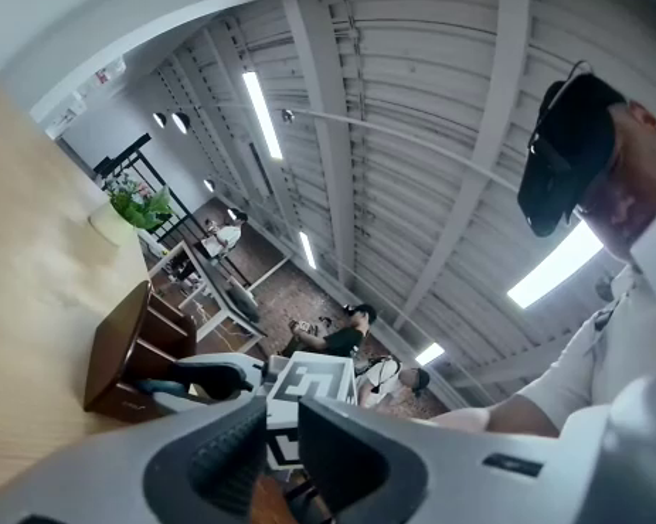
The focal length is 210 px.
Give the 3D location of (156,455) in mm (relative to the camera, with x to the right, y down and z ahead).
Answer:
(-52, 61, 37)

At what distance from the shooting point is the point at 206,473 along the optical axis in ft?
0.16

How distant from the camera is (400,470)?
0.164 ft

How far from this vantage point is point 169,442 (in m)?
0.04

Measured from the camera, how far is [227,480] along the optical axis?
5.8 cm

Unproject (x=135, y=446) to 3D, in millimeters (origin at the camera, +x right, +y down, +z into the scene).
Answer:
(-61, 60, 36)

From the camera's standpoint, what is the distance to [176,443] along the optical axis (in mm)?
45

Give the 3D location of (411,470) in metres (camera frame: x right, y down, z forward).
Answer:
(0.031, 0.065, 0.049)

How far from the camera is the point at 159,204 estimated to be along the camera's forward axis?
1.531 feet

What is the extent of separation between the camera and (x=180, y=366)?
18.5 centimetres

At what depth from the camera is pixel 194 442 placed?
49 mm

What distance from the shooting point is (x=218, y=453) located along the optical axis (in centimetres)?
5.6
